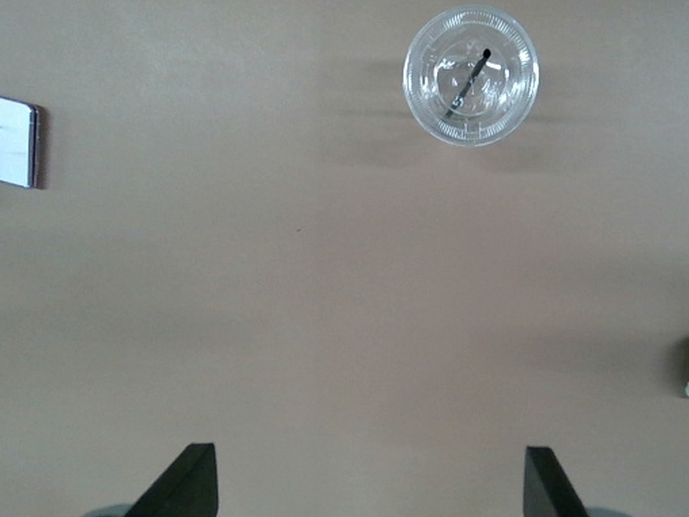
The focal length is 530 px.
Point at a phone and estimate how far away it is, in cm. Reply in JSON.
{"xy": [6, 123], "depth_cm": 52.6}
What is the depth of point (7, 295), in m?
0.59
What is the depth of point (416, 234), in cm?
55.9
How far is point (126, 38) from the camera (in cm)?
51.9
